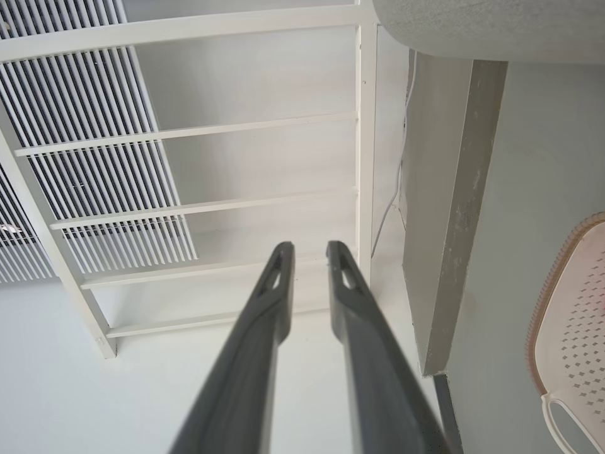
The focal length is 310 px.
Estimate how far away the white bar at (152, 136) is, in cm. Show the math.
Actual size ~ 80.4 cm
Opposite edges: (15, 151), (357, 114)
Size in the image = sqrt((357 - 15)**2 + (151 - 114)**2) = 344 px
Distance from the camera = focal length * actual size / size in the image = 310 * 80.4 / 344 = 72.5 cm
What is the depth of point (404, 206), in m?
1.023
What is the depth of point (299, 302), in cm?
100.0
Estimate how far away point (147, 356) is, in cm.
99.0
